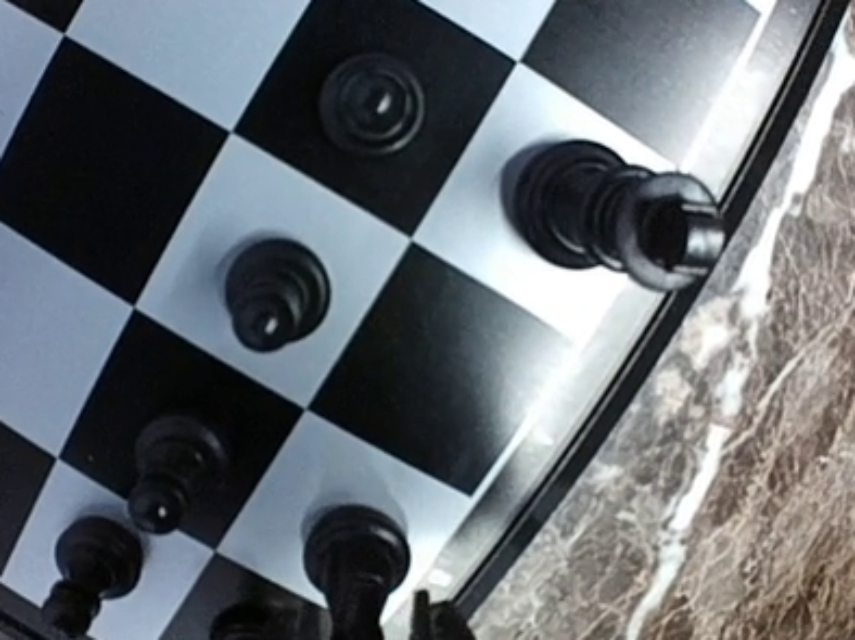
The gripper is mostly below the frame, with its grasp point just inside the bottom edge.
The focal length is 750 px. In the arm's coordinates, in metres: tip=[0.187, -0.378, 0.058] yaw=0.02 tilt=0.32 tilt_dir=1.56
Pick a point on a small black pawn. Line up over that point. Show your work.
Small black pawn: pixel (98, 556)
Going straight down, the gripper lands at: (365, 634)
Gap right in the picture ≈ -0.044 m
Gap up in the picture ≈ 0.000 m
Picture right, in the arm's axes = (cos(yaw), sin(yaw)) = (cos(0.02), sin(0.02)) = (1.000, 0.020)
Picture up, in the arm's axes = (-sin(yaw), cos(yaw)) = (-0.020, 1.000)
Move = gap right × picture right + gap up × picture up = -0.044 × (1.000, 0.020) + 0.000 × (-0.020, 1.000) = (-0.044, -0.001) m
Target = tip + move = (0.187, -0.378) + (-0.044, -0.001) = (0.143, -0.379) m
Distance to move = √((-0.044)² + (-0.001)²) = 0.044 m
Lined up to begin with (within 0.02 m)? 0.044 ≥ 0.02, so no
